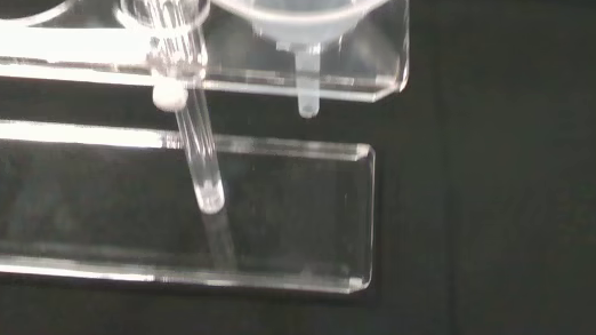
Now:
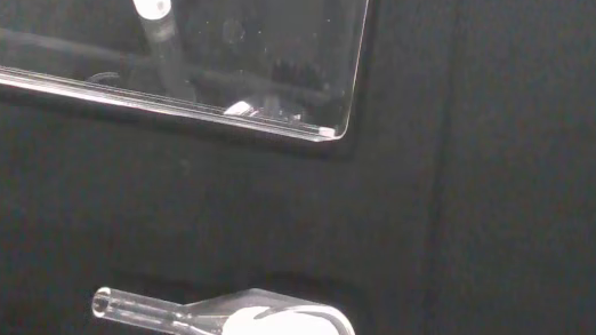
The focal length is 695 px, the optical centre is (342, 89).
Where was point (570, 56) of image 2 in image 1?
[538, 199]
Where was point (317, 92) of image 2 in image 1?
[344, 252]
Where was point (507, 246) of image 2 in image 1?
out of view
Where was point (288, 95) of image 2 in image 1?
[320, 258]
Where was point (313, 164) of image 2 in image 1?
[348, 311]
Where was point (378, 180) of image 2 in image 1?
[402, 318]
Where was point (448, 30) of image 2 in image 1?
[439, 191]
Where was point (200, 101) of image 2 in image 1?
[251, 270]
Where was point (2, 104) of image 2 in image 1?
[102, 295]
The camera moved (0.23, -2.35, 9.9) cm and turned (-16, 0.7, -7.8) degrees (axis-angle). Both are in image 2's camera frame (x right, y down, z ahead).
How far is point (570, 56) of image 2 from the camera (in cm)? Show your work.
Same point in image 1: (538, 199)
Lens distortion: small
With the camera's turn undone = (538, 199) rotated by (16, -0.7, 7.8) degrees = (524, 29)
Parallax in x = 524 - 570 = -46 px
Pixels from centre = 524 - 342 = 182 px
Depth = (focal length * move right - pixels from centre * move ahead) / parallax = (695 * 0.23 - 182 * 9.9) / (-46) = (159.85 - 1801.8) / (-46) = -1641.95 / (-46) = 35.7 cm
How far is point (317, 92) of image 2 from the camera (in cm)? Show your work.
Same point in image 1: (344, 252)
Lens distortion: small
With the camera's turn undone = (344, 252) rotated by (16, -0.7, 7.8) degrees = (327, 54)
Parallax in y = 54 - 92 = -38 px
Pixels from centre = 54 - 89 = -35 px
Depth = (focal length * move down - pixels from centre * move ahead) / parallax = (695 * (-2.35) - (-35) * 9.9) / (-38) = (-1633.25 - (-346.5)) / (-38) = -1286.75 / (-38) = 33.9 cm
